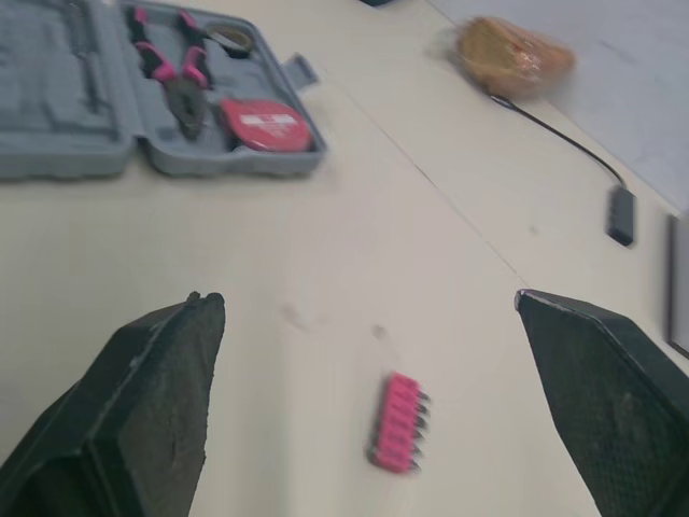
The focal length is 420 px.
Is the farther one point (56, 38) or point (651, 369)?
point (56, 38)

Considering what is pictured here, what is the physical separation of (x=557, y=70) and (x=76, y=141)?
58.7 centimetres

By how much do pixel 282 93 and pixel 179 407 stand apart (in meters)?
0.312

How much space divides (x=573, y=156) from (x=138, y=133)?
1.638ft

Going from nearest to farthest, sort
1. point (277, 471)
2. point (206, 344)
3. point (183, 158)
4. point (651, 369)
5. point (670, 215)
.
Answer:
point (651, 369), point (206, 344), point (277, 471), point (183, 158), point (670, 215)

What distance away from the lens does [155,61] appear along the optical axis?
0.295 meters

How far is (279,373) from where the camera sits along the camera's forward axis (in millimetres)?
195

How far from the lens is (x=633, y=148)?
0.613 m

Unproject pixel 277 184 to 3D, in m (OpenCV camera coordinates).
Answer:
(-0.045, -0.050, 0.279)

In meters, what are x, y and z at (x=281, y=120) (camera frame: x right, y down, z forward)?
(-0.045, -0.099, 0.297)

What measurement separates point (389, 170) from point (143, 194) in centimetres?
18.7

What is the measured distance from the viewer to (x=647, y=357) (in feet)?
0.208

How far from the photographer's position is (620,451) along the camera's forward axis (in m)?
0.065

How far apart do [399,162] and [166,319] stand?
12.22 inches

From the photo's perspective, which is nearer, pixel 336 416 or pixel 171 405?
pixel 171 405

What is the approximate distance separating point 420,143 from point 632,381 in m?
0.359

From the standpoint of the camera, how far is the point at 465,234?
32.7 cm

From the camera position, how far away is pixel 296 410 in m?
0.186

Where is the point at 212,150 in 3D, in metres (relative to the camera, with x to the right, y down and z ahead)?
(-0.084, -0.070, 0.266)

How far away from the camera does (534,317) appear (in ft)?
0.308

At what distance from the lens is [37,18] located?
0.288 m

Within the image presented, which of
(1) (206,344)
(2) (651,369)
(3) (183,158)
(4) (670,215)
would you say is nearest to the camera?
(2) (651,369)

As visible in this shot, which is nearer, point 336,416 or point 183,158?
point 336,416
